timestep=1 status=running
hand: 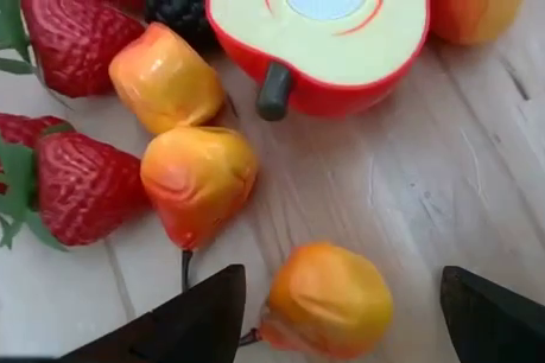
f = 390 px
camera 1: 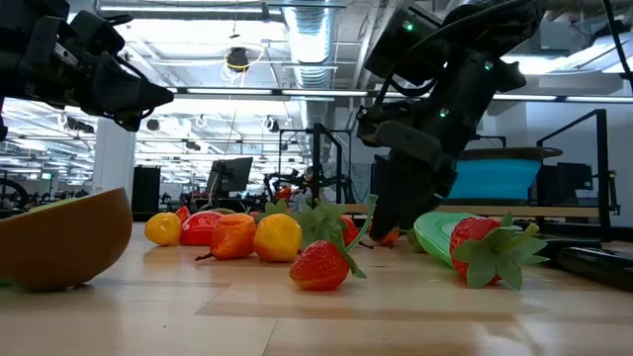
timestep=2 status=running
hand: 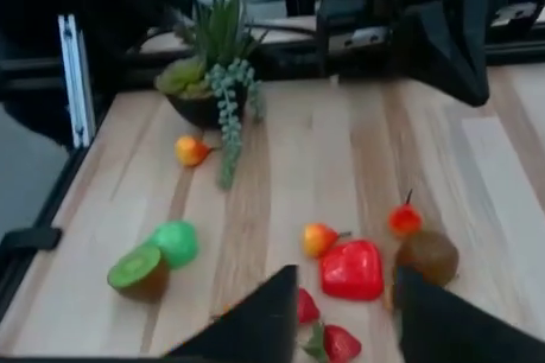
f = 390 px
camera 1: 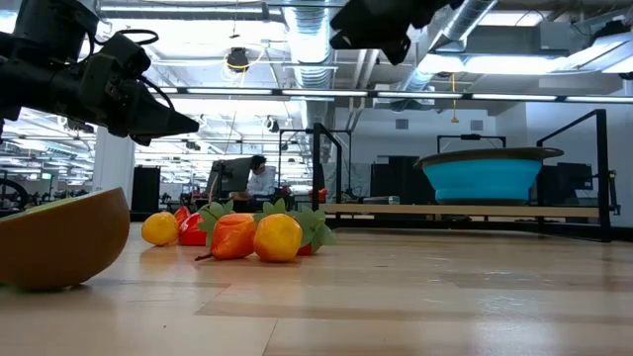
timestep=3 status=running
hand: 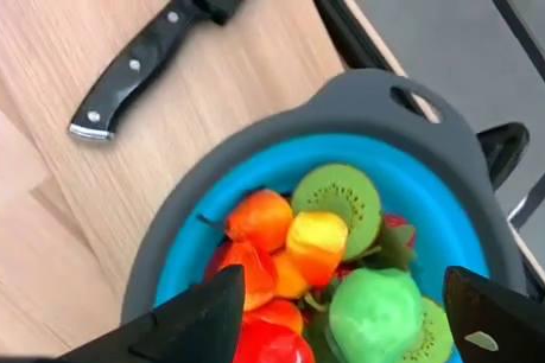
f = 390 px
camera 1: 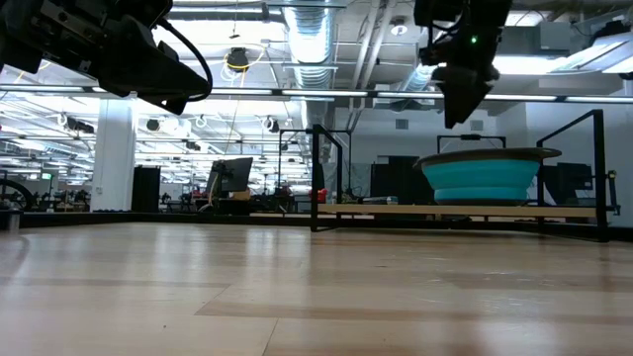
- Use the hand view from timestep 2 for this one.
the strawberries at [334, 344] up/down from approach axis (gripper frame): down by 5.1 inches
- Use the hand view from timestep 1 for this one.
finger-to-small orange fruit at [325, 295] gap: 0.9 inches
